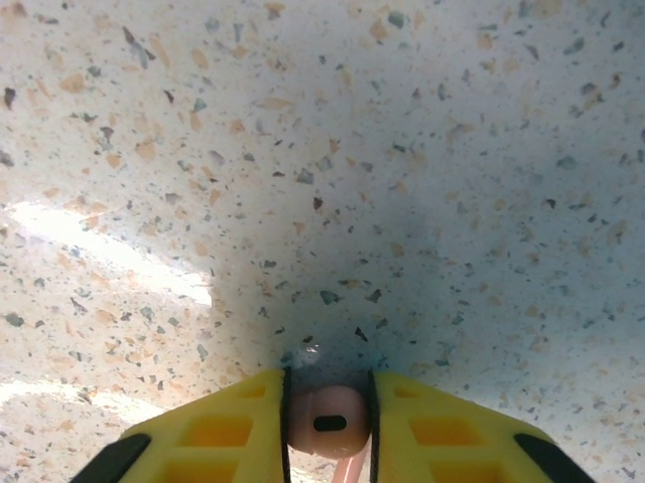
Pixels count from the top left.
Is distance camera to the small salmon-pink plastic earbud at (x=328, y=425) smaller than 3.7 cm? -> No
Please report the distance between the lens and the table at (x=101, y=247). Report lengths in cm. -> ~8.1 cm
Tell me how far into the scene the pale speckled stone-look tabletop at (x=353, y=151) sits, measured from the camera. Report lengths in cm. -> ~7.5 cm
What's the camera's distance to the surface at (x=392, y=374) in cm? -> ~8.5 cm
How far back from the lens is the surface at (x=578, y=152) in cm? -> ~7.5 cm
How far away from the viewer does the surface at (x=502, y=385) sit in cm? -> ~9.5 cm
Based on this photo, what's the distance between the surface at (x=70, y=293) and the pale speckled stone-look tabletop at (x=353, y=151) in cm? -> ~6.8 cm
